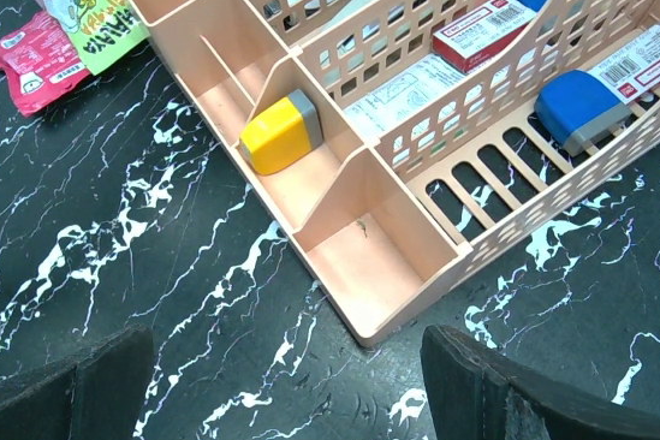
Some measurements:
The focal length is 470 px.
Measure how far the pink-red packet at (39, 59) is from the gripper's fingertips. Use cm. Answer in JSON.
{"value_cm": 41.0}
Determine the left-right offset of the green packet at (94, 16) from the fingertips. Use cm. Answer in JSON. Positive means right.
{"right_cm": -17.7}
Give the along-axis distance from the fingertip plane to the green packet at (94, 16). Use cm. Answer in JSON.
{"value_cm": 35.8}
